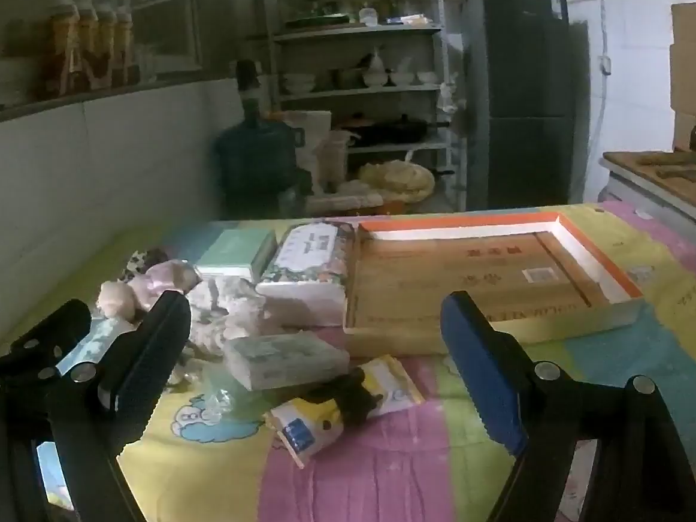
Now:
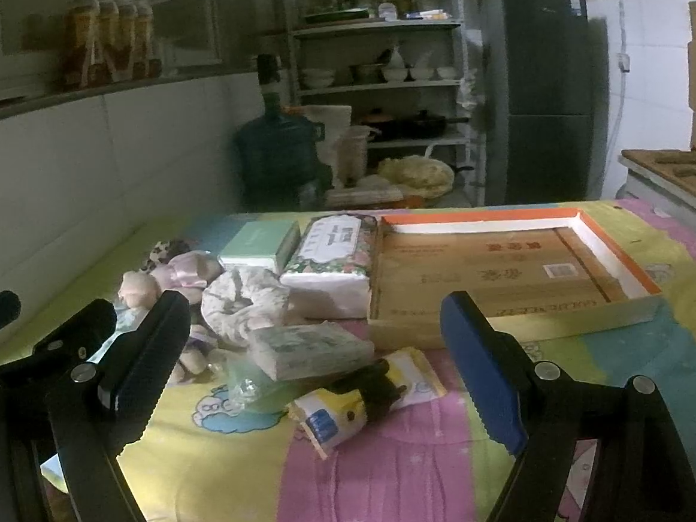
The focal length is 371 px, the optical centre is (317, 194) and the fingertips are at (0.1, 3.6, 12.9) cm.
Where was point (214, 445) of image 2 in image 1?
[193, 454]
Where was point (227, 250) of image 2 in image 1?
[204, 259]
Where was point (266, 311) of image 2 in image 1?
[241, 321]
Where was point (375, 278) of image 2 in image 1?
[351, 286]
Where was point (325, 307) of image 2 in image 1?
[301, 315]
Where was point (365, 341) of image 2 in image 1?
[340, 351]
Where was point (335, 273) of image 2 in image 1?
[311, 282]
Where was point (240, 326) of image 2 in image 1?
[216, 336]
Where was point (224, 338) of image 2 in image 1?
[200, 347]
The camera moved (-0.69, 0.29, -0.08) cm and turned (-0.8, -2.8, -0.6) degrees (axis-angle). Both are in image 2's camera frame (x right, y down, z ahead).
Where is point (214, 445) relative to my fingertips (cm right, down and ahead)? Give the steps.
Match in image 1: (193, 454)
Lens distortion: too large to triangulate
Depth by eye: about 21.5 cm
Right of the camera: about -7.4 cm
Down from the camera: about 18.1 cm
Offset = (right, down, depth) - fingertips = (-7.4, 18.1, 21.5) - (0.1, 3.6, 12.9) = (-7.5, 14.5, 8.6) cm
If I closed now, would that point be between the fingertips? no
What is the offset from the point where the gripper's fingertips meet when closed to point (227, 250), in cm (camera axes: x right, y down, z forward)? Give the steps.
Match in image 1: (204, 259)
Lens distortion: small
Without the rotation = (204, 259) rotated by (0.8, 2.8, 0.6) degrees = (223, 252)
Disparity in x = 223 - 227 = -4 px, too small to triangulate
Depth by eye: about 37.5 cm
Right of the camera: about -9.4 cm
Down from the camera: about 5.7 cm
Offset = (right, down, depth) - fingertips = (-9.4, 5.7, 37.5) - (0.1, 3.6, 12.9) = (-9.5, 2.1, 24.6) cm
If I closed now, would that point be between the fingertips? no
